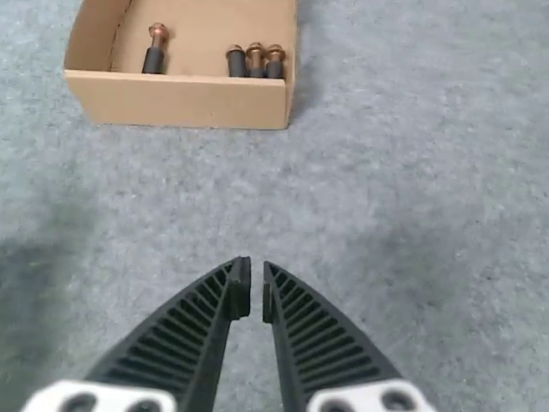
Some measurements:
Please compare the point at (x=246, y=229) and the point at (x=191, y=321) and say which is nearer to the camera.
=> The point at (x=191, y=321)
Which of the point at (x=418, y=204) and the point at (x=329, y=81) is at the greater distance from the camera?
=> The point at (x=329, y=81)
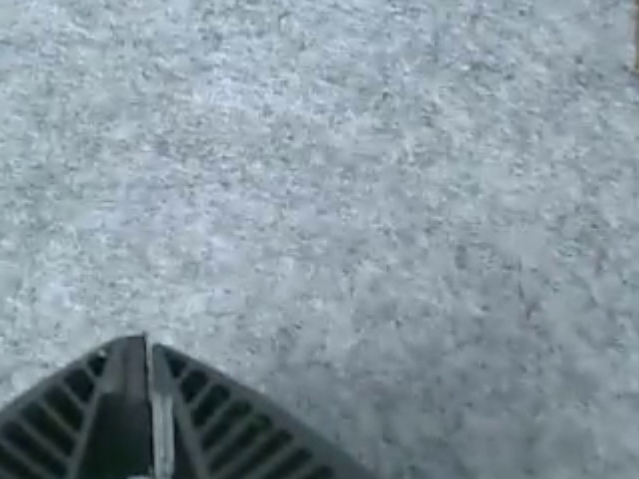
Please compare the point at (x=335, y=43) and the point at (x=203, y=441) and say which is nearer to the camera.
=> The point at (x=203, y=441)
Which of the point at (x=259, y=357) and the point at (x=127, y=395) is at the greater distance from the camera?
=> The point at (x=259, y=357)
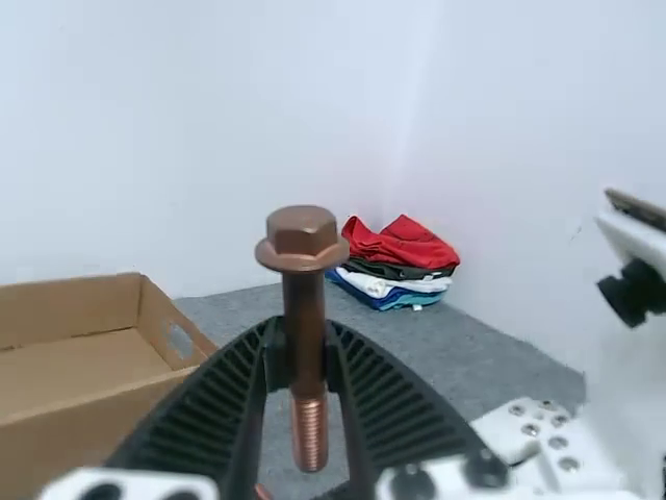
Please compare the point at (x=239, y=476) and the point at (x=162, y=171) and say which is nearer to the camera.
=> The point at (x=239, y=476)
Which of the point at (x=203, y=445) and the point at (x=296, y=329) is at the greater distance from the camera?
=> The point at (x=296, y=329)
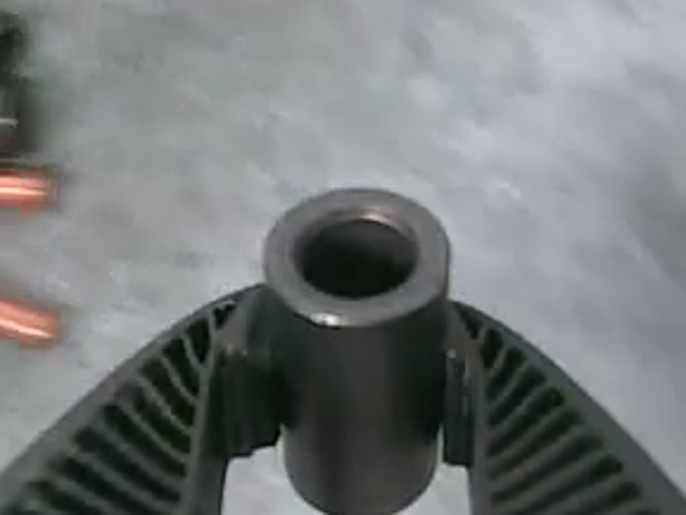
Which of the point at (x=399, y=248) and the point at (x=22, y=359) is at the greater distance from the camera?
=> The point at (x=22, y=359)
